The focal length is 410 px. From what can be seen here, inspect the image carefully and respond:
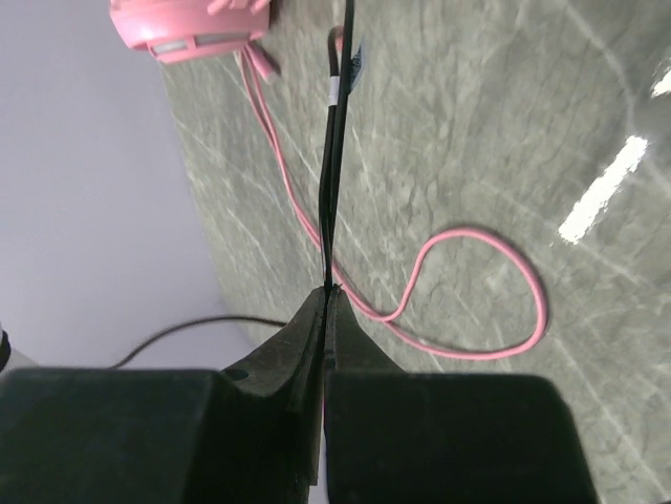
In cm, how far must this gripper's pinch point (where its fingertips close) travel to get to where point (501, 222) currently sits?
11.5

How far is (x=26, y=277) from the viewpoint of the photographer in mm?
700

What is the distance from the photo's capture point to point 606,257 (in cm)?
17.7

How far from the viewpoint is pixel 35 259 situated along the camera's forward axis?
68.8 centimetres

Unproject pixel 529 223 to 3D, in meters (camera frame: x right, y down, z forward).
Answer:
(0.091, -0.013, 0.201)

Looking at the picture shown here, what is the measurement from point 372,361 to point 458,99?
0.161 metres

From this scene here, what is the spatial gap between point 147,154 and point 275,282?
32.4cm

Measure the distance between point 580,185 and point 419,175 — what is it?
0.096 metres

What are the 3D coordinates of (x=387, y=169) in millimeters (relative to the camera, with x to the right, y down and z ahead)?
(29, -53, 273)

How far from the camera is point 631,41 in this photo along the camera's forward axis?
0.448 ft

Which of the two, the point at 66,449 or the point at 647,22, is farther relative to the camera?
the point at 647,22

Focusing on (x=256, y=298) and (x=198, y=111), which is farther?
(x=256, y=298)

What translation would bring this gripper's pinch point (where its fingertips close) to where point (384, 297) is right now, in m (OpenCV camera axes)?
(0.040, 0.022, 0.205)

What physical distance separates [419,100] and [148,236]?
72.2 cm

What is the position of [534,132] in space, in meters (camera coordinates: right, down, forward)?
(0.083, -0.051, 0.179)

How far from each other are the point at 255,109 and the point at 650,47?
0.325m

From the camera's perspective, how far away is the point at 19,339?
77.3 cm

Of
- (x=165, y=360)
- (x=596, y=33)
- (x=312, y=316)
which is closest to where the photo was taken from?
(x=312, y=316)

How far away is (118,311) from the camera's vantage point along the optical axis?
2.902 feet

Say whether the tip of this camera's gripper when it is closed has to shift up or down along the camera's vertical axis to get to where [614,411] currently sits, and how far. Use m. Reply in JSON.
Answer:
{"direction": "down", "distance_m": 0.064}

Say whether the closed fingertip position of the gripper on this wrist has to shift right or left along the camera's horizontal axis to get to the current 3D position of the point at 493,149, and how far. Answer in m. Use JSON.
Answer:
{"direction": "right", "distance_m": 0.078}

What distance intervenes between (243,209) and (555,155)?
456mm

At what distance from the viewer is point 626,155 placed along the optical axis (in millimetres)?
153

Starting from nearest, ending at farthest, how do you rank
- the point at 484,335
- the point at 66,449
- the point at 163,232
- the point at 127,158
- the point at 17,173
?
1. the point at 66,449
2. the point at 484,335
3. the point at 17,173
4. the point at 127,158
5. the point at 163,232

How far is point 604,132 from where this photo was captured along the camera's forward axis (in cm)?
15.5

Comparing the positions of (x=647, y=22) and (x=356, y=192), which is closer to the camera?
(x=647, y=22)

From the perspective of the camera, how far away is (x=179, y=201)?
0.793 m
